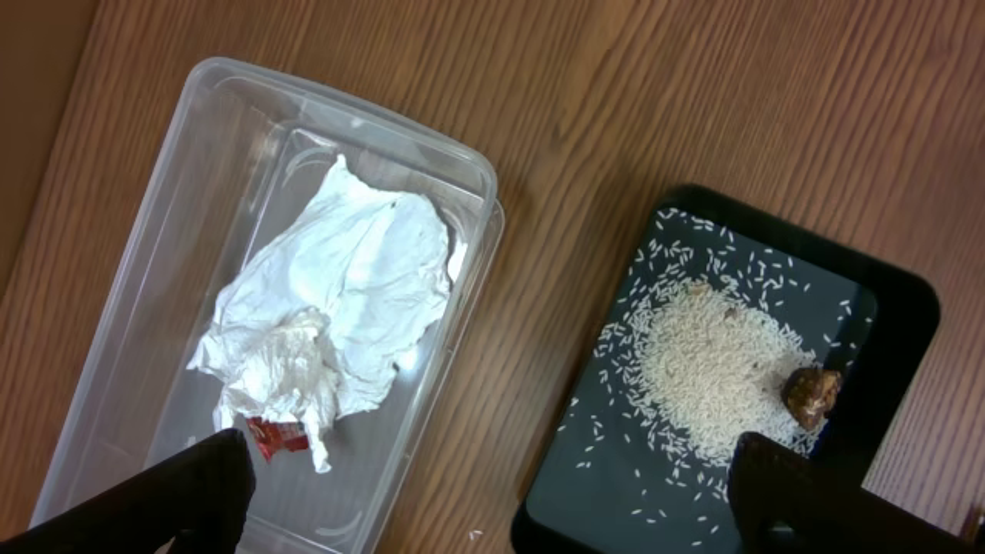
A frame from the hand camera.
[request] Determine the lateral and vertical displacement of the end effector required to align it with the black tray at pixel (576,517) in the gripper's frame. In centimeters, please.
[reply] Move 6.3 cm to the right and 24.1 cm down.
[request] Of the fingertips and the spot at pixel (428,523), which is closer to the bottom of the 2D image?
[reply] The spot at pixel (428,523) is nearer the bottom of the 2D image than the fingertips.
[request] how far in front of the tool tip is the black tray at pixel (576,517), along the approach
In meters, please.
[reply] Still 0.186 m.
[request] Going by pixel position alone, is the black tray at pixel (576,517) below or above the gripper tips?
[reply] The black tray at pixel (576,517) appears below the gripper tips in the image.
